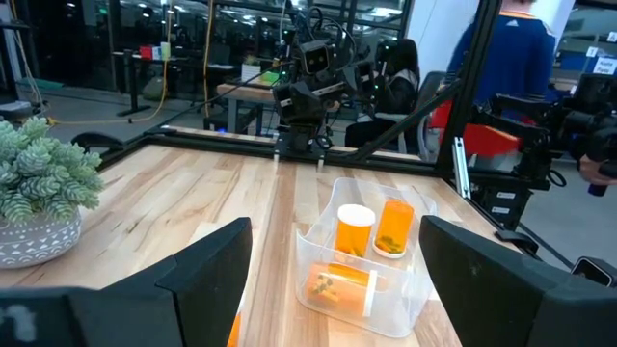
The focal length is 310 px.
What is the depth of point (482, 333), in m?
0.07
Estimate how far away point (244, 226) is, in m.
0.10
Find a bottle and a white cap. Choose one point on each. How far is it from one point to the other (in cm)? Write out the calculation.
Bottle: at (388, 242), depth ≈ 42.8 cm
White cap: at (357, 216), depth ≈ 38.4 cm
Difference in the image plane ≈ 6.5 cm
Depth difference = 42.8 - 38.4 = 4.4 cm
Distance = sqrt(difference in the image plane^2 + depth difference^2) = sqrt(6.5^2 + 4.4^2) = 7.8 cm
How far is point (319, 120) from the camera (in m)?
0.74
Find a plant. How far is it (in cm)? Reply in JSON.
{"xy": [50, 181], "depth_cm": 30.1}
